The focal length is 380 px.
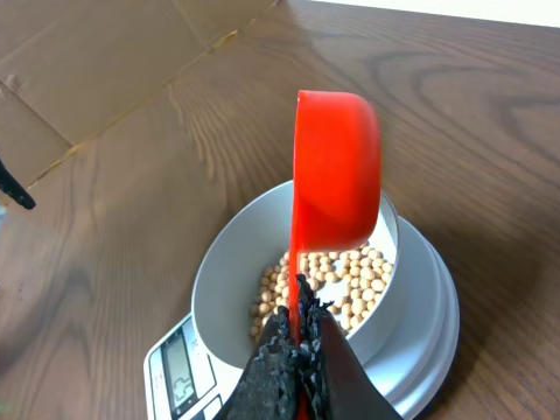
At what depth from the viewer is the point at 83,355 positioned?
37.3cm

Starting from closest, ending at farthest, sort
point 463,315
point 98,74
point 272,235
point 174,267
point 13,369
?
1. point 463,315
2. point 272,235
3. point 174,267
4. point 13,369
5. point 98,74

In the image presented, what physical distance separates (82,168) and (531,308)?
802 millimetres

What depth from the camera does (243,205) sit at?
40.1cm

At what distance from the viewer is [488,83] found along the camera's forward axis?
1.095 ft

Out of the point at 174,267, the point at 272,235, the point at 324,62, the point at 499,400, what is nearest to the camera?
the point at 499,400

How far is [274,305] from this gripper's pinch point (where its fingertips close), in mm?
143

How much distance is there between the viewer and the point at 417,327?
0.609 ft

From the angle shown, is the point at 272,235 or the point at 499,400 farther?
the point at 272,235

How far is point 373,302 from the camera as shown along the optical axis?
0.629 feet

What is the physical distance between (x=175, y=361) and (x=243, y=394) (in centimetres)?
24.2

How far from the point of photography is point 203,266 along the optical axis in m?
0.23

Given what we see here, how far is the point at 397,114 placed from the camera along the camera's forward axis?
371 mm

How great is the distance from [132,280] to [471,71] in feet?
1.34

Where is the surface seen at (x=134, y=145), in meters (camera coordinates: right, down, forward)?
(-0.270, -0.121, 0.708)

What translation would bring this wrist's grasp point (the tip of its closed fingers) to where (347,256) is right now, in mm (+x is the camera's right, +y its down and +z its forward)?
(38, -7, 129)

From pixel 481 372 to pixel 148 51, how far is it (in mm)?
877

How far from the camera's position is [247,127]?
0.52m

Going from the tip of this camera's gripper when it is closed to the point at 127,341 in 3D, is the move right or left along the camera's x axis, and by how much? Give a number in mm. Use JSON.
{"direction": "left", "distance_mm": 143}

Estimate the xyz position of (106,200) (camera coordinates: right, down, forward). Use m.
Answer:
(-0.272, -0.016, 0.601)

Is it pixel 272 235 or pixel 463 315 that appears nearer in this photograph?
pixel 463 315

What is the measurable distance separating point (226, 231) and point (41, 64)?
0.79 m

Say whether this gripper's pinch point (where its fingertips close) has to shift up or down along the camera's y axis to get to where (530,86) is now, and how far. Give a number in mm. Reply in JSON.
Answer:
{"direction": "up", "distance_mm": 137}

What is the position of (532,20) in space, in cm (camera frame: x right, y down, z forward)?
(24.4, -18.3, 35.5)

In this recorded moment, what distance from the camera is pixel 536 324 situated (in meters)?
0.19

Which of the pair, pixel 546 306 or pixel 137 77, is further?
pixel 137 77

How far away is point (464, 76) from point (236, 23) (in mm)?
659
